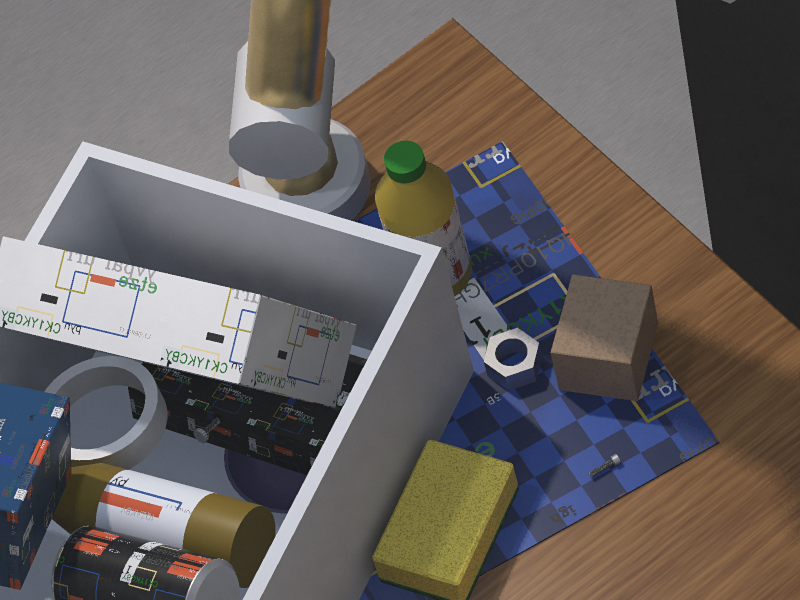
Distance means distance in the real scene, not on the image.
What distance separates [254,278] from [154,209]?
0.309 ft

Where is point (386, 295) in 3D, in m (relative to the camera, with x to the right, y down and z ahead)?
(-0.010, -0.003, 2.630)

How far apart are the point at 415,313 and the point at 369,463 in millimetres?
113

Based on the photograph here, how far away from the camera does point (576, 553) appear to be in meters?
2.60

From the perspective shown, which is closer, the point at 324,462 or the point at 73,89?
the point at 324,462

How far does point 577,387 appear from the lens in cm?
266.3

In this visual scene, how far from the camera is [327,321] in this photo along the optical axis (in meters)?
2.57

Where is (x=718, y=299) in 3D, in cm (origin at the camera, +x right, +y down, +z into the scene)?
(24.3, 0.0, 269.9)

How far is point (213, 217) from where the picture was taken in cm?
264.6

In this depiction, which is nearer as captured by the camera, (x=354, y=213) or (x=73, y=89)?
(x=354, y=213)

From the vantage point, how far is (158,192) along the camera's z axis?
8.697ft

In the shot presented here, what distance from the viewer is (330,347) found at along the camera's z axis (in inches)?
101.72

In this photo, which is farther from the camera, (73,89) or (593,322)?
(73,89)

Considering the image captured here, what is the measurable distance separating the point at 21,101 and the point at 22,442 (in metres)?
1.32

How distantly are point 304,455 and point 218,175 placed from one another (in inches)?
42.75

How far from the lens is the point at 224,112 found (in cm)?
370.0

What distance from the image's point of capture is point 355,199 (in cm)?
277.4
